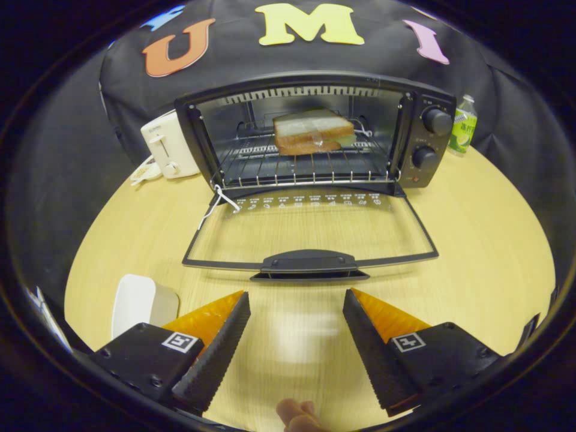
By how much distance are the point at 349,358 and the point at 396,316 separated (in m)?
0.08

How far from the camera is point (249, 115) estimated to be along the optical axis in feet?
1.21

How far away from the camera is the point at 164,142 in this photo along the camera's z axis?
0.29 metres

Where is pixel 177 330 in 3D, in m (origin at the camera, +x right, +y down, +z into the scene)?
(-0.063, 0.072, 0.078)

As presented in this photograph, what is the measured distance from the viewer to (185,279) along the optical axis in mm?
205

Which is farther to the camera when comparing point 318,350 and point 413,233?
point 413,233

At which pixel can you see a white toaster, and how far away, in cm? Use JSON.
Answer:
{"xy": [168, 144], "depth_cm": 29.9}

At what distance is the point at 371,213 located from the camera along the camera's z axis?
10.14 inches

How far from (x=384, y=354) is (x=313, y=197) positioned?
26.0 centimetres

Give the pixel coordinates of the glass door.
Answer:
(309, 231)

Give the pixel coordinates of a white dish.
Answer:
(140, 303)

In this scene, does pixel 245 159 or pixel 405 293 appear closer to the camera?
pixel 405 293

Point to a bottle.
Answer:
[462, 126]

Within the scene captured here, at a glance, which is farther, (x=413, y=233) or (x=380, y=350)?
(x=413, y=233)

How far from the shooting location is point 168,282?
0.664 feet

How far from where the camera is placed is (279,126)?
0.837 feet

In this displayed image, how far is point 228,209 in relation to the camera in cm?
29.7

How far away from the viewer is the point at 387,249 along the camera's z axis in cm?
21.0

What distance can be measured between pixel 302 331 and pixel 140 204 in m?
0.43

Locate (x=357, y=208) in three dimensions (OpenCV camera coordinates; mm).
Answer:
(99, -13, 268)

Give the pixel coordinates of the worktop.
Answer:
(479,240)

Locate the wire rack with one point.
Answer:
(299,165)

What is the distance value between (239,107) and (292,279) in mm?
347
